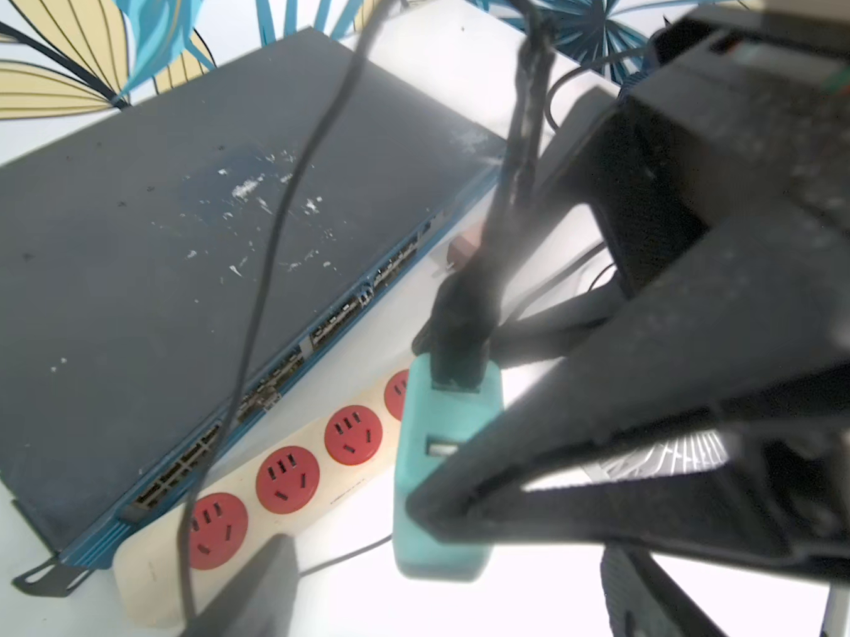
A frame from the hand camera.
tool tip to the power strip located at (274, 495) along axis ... 11 cm
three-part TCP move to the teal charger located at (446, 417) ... Left 0 cm, up 2 cm and forward 2 cm
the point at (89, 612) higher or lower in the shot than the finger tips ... Lower
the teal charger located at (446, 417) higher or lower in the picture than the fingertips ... Higher
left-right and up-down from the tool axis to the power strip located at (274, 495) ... Left 10 cm and down 12 cm
